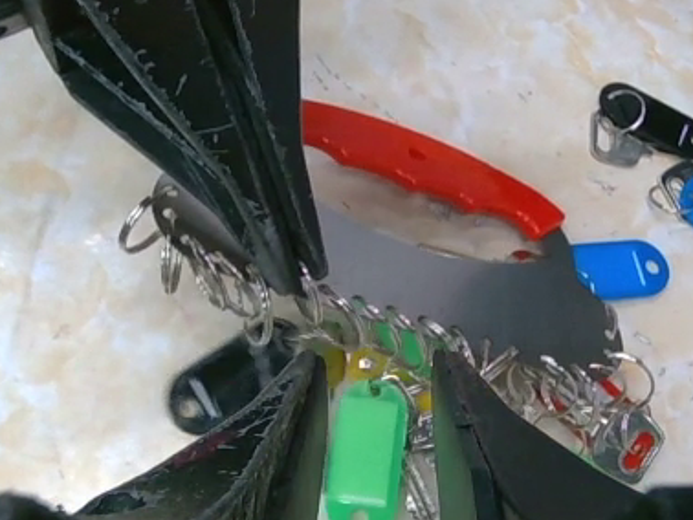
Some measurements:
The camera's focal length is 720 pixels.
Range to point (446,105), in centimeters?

roughly 27.7 cm

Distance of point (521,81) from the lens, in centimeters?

roughly 28.3 cm

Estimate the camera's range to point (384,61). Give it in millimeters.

roughly 282 mm

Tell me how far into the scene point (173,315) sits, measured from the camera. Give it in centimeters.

roughly 24.0 cm

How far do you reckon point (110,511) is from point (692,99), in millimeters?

roughly 286 mm

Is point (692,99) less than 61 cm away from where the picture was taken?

yes

